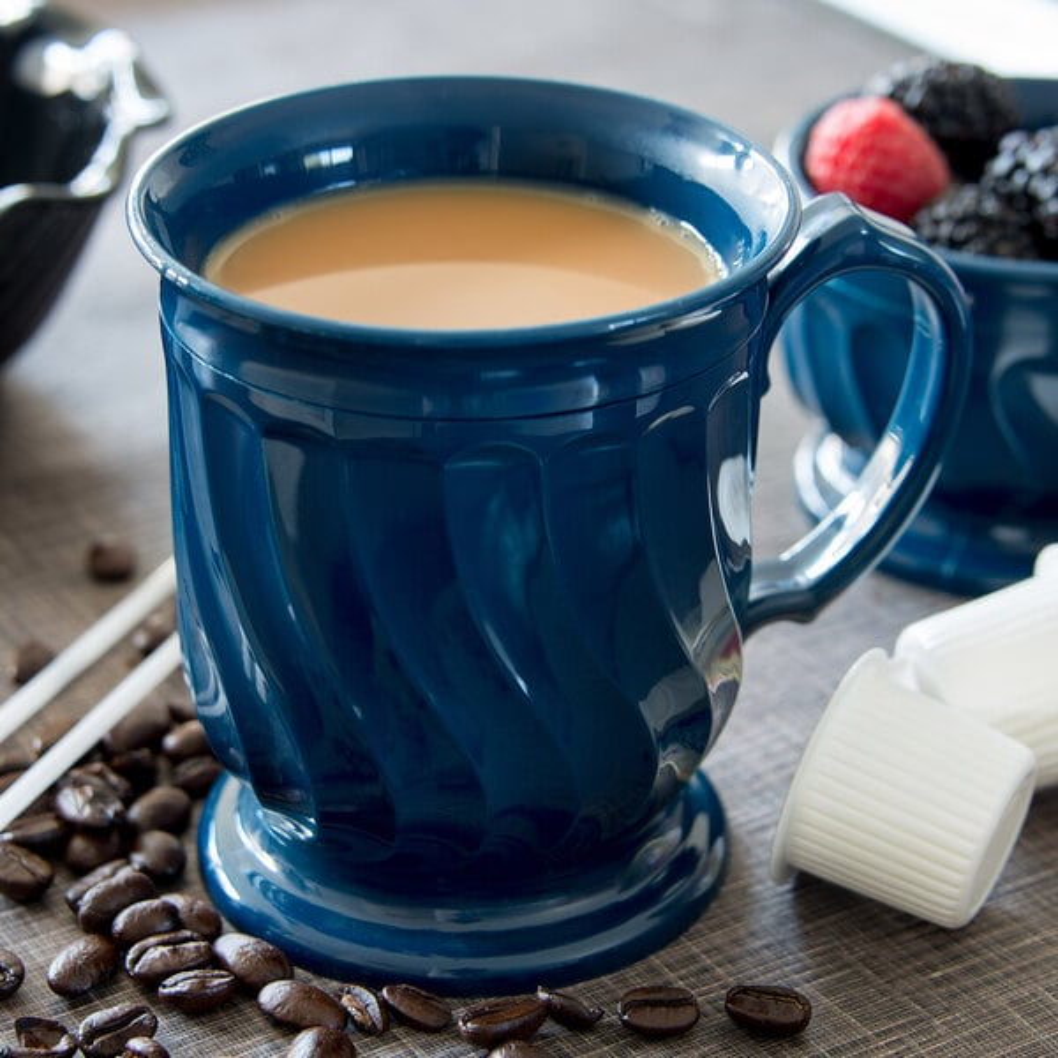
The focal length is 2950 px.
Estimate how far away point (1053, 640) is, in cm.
40.9
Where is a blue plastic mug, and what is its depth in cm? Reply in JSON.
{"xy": [496, 536], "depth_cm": 35.2}
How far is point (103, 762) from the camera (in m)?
0.421
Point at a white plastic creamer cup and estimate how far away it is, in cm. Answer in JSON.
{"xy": [903, 799], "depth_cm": 39.0}
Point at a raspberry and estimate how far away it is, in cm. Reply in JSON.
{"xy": [875, 157], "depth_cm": 46.2}
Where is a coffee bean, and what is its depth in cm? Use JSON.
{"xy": [767, 1009], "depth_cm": 37.6}
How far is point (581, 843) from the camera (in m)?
0.383
